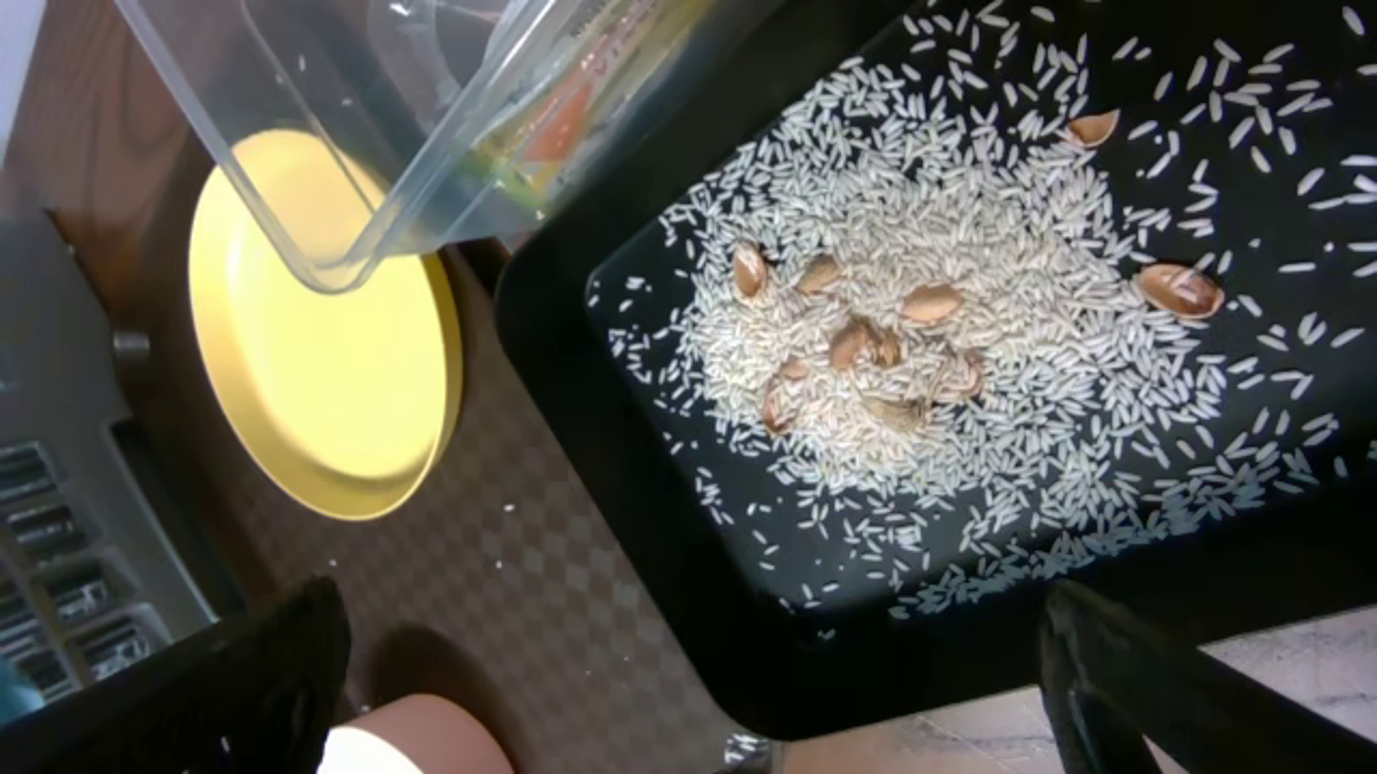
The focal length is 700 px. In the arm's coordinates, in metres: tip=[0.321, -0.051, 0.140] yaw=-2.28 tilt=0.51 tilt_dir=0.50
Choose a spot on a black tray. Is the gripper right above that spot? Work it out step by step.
Black tray: at (1270, 568)
Where the gripper would land: (897, 391)
Gap right in the picture ≈ 0.097 m
Gap up in the picture ≈ -0.032 m
Picture right, in the arm's axes = (cos(yaw), sin(yaw)) = (cos(-2.28), sin(-2.28)) = (-0.651, -0.759)
Picture up, in the arm's axes = (-sin(yaw), cos(yaw)) = (0.759, -0.651)
Move = gap right × picture right + gap up × picture up = 0.097 × (-0.651, -0.759) + (-0.032) × (0.759, -0.651) = (-0.087, -0.053) m
New position = tip + move = (0.321, -0.051) + (-0.087, -0.053) = (0.234, -0.104) m
Length of the move = √((-0.087)² + (-0.053)²) = 0.102 m
Lined up (within 0.02 m)? 0.102 ≥ 0.02, so no
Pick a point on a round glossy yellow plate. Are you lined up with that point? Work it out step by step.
Round glossy yellow plate: at (336, 373)
Where the gripper would land: (897, 391)
Gap right in the picture ≈ -0.276 m
Gap up in the picture ≈ -0.027 m (measured in the arm's xy plane; from this camera angle, the point appears above the landing spot)
Picture right, in the arm's axes = (cos(yaw), sin(yaw)) = (cos(-2.28), sin(-2.28)) = (-0.651, -0.759)
Picture up, in the arm's axes = (-sin(yaw), cos(yaw)) = (0.759, -0.651)
Move = gap right × picture right + gap up × picture up = -0.276 × (-0.651, -0.759) + (-0.027) × (0.759, -0.651) = (0.159, 0.227) m
New position = tip + move = (0.321, -0.051) + (0.159, 0.227) = (0.480, 0.176) m
Length of the move = √(0.159² + 0.227²) = 0.277 m
Lined up (within 0.02 m)? 0.277 ≥ 0.02, so no
